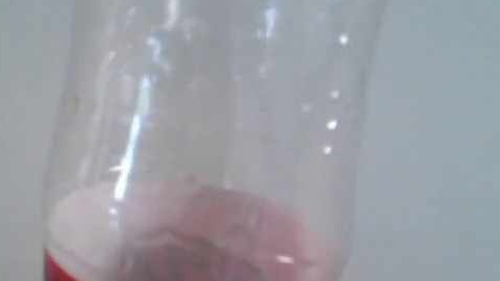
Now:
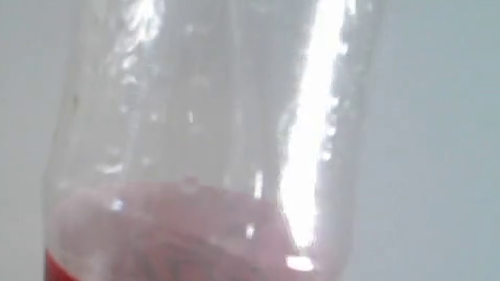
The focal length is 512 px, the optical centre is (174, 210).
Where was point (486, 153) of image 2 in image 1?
out of view
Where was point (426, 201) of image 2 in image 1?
out of view
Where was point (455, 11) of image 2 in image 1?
out of view
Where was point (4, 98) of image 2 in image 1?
out of view
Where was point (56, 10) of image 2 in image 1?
out of view
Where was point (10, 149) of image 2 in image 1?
[28, 78]
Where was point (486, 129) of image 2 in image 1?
out of view
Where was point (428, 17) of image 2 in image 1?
out of view
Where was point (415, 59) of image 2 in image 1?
out of view
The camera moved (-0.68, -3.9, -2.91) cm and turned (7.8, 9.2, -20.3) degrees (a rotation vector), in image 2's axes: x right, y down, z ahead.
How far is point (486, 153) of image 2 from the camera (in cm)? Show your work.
Same point in image 1: out of view, so can't triangulate
Depth ≈ 31.0 cm
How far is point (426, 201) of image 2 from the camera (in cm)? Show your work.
Same point in image 1: out of view, so can't triangulate
Depth ≈ 33.2 cm
